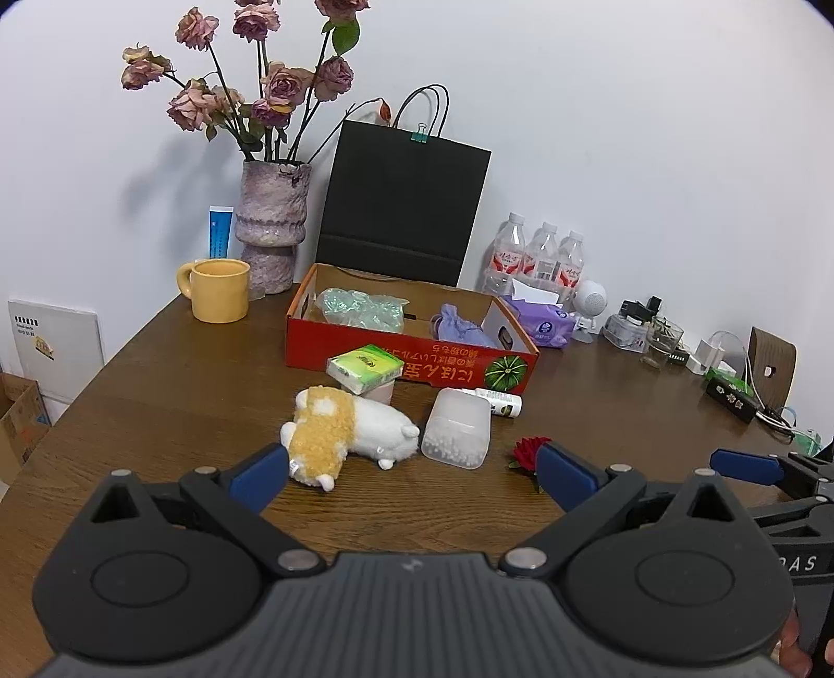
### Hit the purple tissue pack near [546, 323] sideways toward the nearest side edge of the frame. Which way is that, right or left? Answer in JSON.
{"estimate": "right"}

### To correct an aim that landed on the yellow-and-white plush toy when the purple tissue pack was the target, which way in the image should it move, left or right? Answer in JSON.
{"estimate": "right"}

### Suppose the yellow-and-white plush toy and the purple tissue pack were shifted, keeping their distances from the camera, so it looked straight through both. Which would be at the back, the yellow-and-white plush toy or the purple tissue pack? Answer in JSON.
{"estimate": "the purple tissue pack"}

